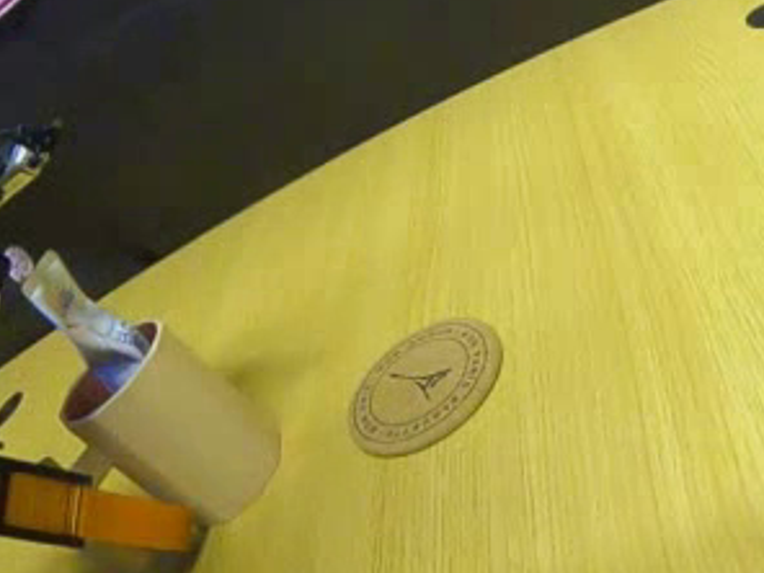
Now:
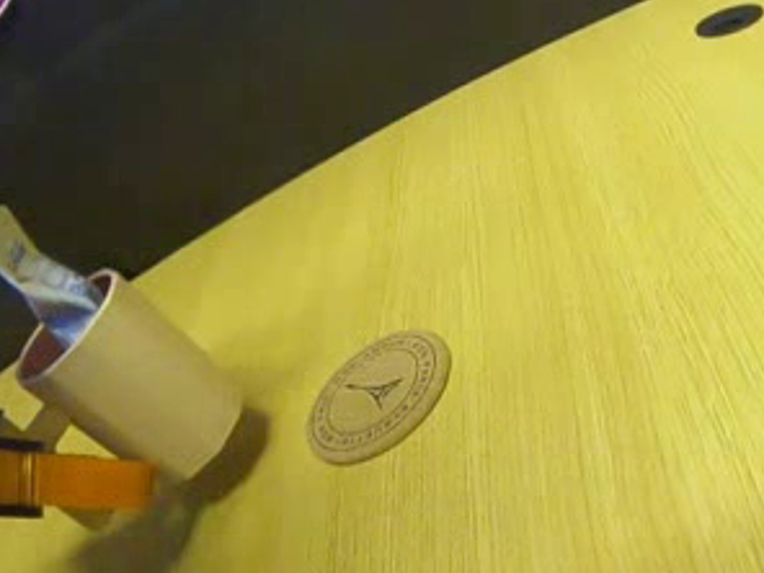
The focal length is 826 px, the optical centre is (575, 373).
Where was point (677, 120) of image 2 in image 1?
[733, 109]
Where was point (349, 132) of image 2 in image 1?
[387, 117]
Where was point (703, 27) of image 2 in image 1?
[754, 17]
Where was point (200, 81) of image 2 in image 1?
[235, 60]
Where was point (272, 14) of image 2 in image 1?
out of view
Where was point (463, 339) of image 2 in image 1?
[515, 328]
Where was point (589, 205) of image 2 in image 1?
[645, 193]
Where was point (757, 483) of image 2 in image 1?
out of view
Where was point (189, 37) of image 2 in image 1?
[226, 15]
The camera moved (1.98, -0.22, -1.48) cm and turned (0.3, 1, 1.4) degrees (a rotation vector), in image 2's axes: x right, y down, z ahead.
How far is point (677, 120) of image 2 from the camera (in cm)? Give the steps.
In image 1: (733, 109)
Lens distortion: too large to triangulate
Depth ≈ 47.9 cm
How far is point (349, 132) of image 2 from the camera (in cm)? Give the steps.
In image 1: (387, 117)
Lens distortion: too large to triangulate
Depth ≈ 70.0 cm
